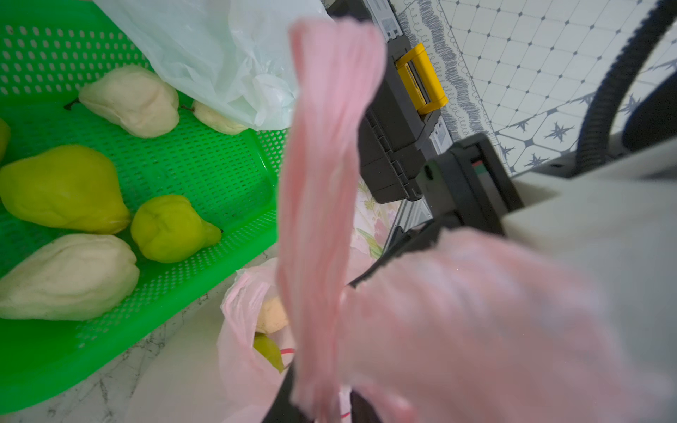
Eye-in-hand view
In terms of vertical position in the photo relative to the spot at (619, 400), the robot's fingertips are further up.
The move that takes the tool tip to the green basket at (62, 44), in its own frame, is 24.7 cm to the left, 11.3 cm up and 19.2 cm forward.
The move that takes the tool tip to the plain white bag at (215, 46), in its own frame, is 13.5 cm to the left, 11.8 cm up and 25.7 cm forward.
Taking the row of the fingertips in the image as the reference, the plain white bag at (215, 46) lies above it.
